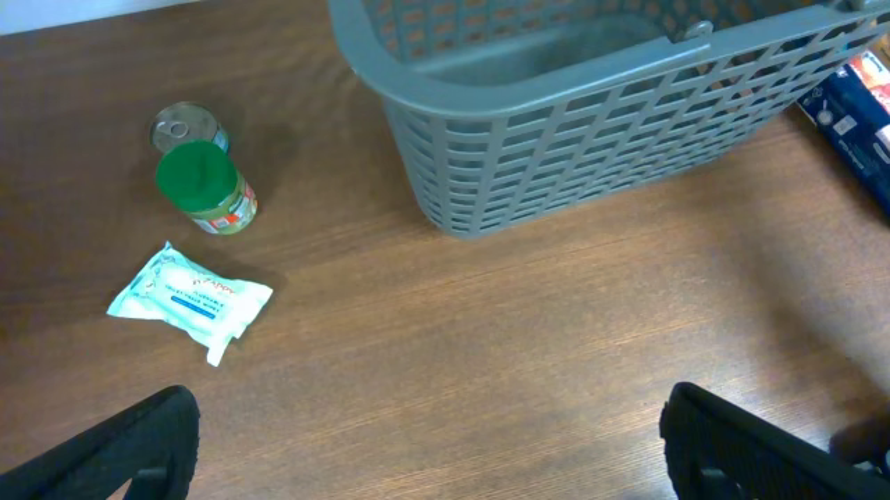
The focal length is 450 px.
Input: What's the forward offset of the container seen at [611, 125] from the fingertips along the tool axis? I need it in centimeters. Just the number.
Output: 24.5
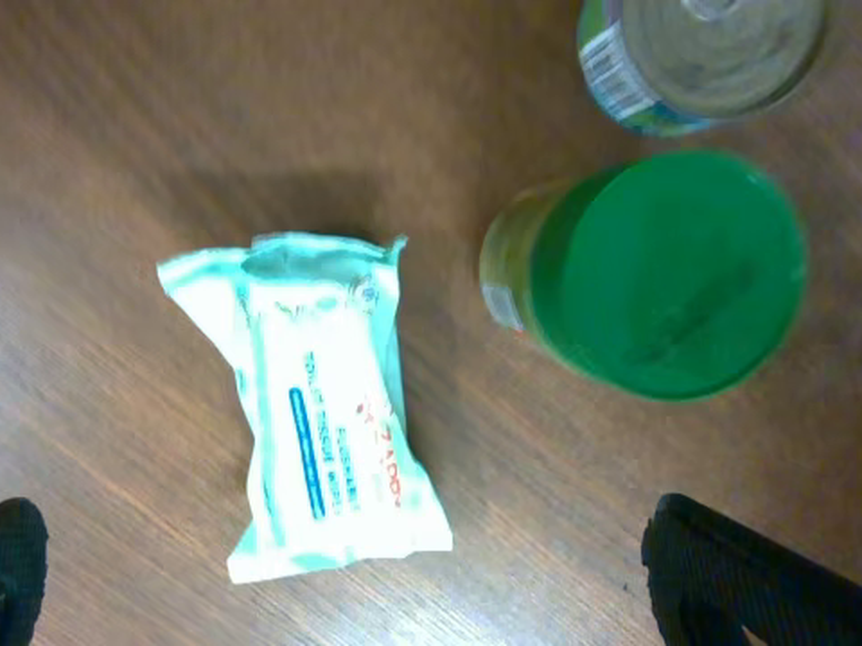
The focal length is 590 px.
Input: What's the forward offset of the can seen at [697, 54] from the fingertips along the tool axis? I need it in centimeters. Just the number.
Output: 14.4
